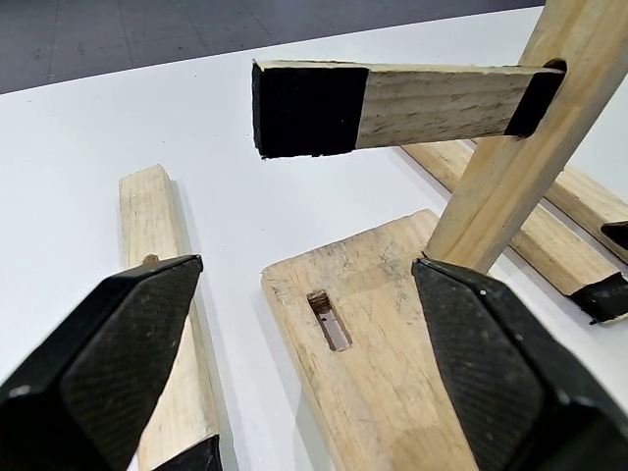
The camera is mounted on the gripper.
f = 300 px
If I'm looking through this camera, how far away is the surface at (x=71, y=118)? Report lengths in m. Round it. 0.32 metres
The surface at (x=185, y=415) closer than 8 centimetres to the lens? No
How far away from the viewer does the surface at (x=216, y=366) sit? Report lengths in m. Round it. 0.19 metres
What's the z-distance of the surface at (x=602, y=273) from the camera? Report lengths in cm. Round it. 21 centimetres
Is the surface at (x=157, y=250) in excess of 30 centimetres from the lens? No
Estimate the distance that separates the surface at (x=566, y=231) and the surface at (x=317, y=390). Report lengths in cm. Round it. 23 centimetres
